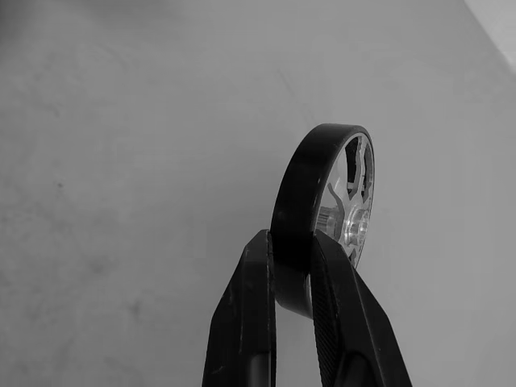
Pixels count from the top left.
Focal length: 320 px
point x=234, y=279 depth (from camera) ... 8 cm
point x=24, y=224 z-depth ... 13 cm
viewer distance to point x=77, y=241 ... 13 cm
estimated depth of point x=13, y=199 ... 13 cm
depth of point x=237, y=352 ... 6 cm
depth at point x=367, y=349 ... 6 cm
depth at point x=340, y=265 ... 8 cm
